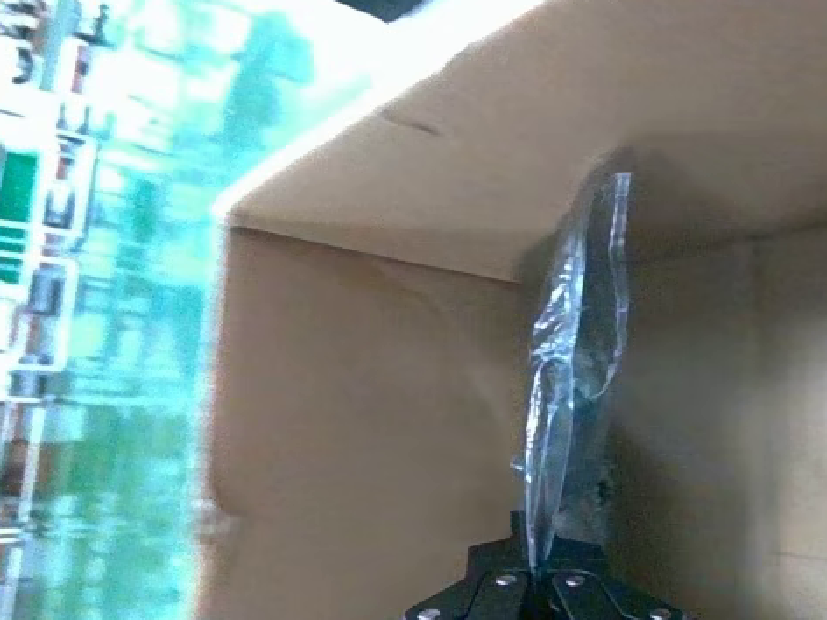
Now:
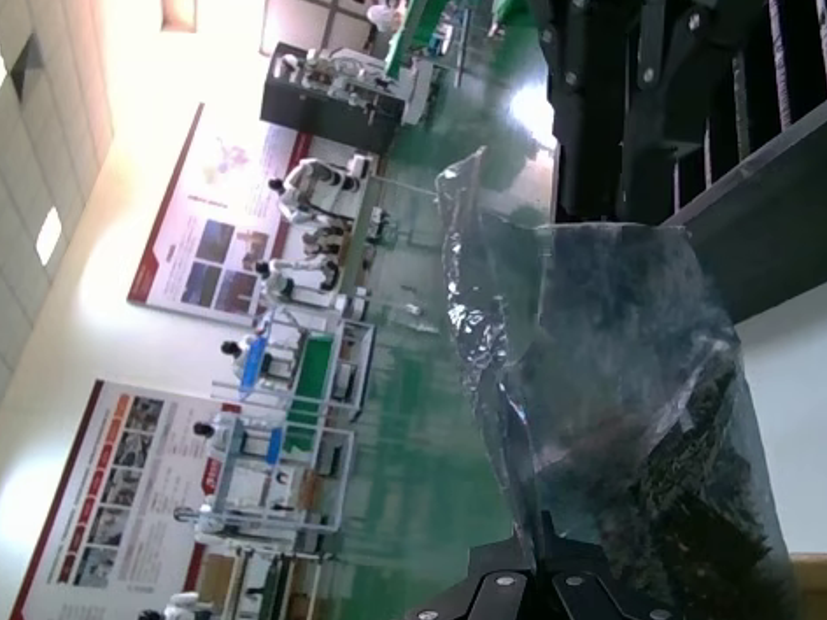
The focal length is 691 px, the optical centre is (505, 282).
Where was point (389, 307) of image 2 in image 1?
[115, 119]
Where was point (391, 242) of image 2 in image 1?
[115, 42]
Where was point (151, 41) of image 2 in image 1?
out of view
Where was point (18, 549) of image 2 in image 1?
out of view
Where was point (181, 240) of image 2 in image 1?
out of view
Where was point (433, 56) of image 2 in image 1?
out of view
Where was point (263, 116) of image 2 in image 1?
out of view
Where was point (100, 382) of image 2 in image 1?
out of view
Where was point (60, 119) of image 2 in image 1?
out of view
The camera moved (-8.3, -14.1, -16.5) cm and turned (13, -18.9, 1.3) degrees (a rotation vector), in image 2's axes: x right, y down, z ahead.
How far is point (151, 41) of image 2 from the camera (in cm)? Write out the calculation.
Match in image 1: out of view, so can't triangulate
Depth ≈ 815.5 cm
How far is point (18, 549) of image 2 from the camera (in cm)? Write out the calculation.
Match in image 1: out of view, so can't triangulate
Depth ≈ 634.7 cm
